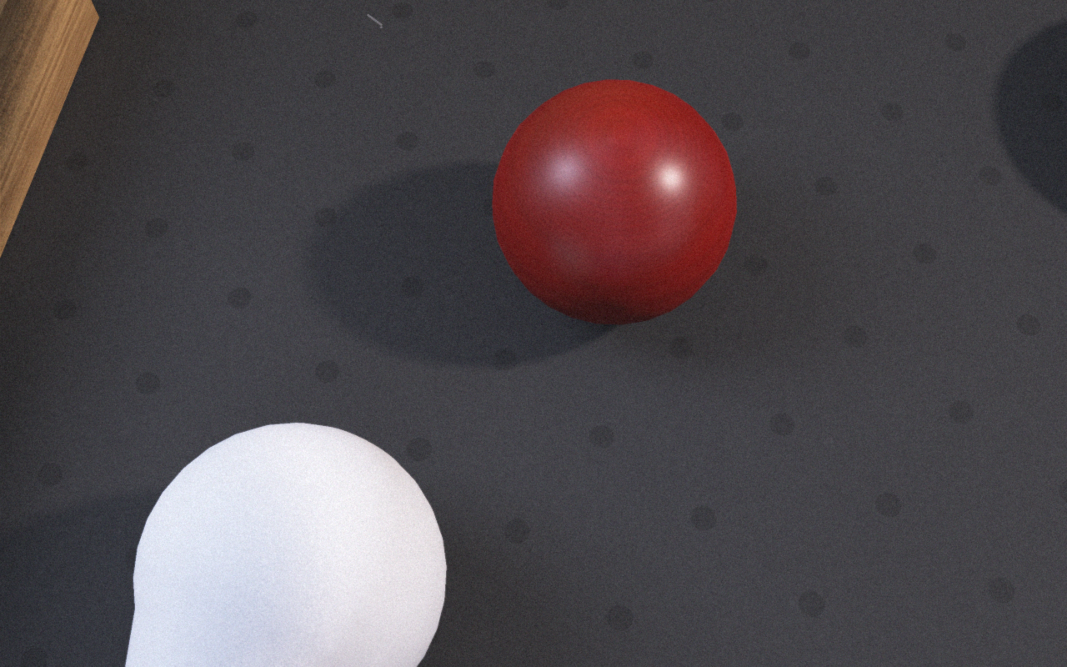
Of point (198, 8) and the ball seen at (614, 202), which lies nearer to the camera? the ball seen at (614, 202)
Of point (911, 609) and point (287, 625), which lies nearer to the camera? point (287, 625)
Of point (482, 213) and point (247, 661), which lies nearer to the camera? point (247, 661)
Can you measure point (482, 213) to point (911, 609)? 107 millimetres
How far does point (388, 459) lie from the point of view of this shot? 199 millimetres
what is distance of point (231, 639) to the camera 178 millimetres
